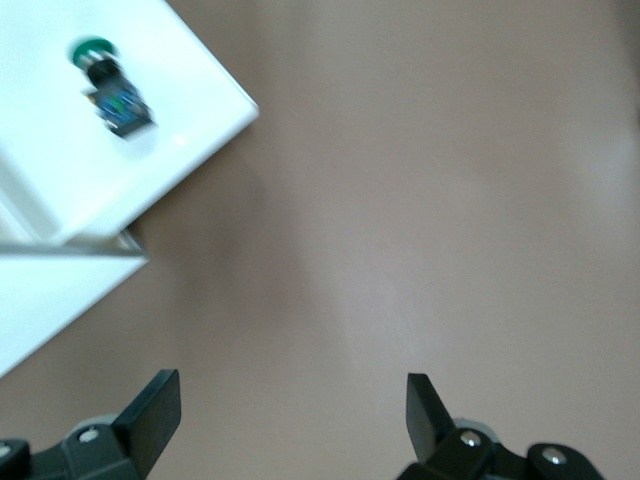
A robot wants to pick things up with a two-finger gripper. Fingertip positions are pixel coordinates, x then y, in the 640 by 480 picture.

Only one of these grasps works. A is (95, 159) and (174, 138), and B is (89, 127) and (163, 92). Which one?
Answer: B

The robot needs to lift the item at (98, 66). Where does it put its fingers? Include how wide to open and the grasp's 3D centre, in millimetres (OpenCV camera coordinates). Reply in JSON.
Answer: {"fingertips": [[87, 108], [145, 77]], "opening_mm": 60, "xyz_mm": [-189, -137, 353]}

